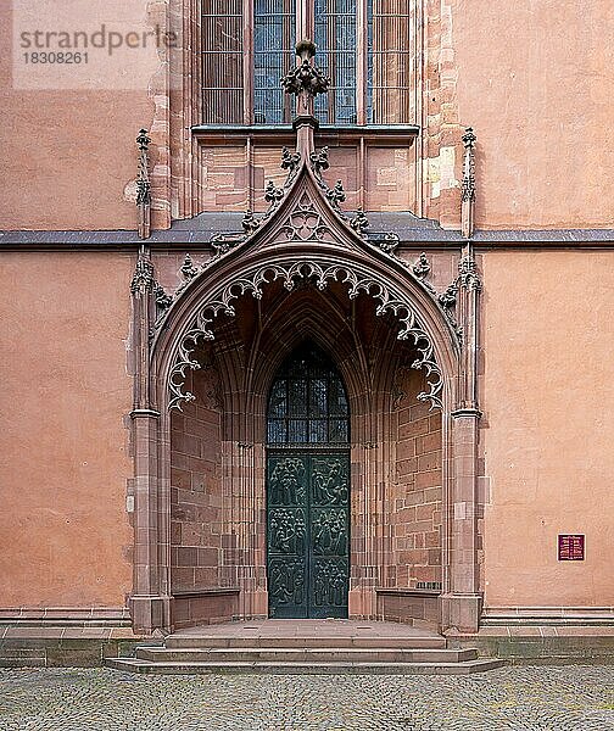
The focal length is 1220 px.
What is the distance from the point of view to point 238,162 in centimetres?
1572

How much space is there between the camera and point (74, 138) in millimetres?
15023

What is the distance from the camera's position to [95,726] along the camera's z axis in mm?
10445

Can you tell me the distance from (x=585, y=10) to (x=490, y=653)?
25.9 feet

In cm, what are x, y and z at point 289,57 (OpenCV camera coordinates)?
(-23, -407, 1619)

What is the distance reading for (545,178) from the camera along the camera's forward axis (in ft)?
49.1

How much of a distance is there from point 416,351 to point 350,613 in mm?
3596

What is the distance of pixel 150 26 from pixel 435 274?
4.76m

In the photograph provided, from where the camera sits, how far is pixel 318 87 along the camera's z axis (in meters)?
14.9

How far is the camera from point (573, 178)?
49.0 ft

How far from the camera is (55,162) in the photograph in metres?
15.0

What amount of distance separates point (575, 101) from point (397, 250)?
2873mm

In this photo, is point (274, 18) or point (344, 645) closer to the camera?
point (344, 645)

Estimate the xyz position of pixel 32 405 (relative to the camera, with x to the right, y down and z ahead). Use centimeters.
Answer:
(-327, 47, 1457)

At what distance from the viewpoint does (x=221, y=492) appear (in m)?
16.4

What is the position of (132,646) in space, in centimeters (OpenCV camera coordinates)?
(-200, 322, 1403)

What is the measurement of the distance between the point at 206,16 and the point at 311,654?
832cm

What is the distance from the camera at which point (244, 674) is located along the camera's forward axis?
13219 millimetres

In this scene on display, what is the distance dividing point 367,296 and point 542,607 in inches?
181
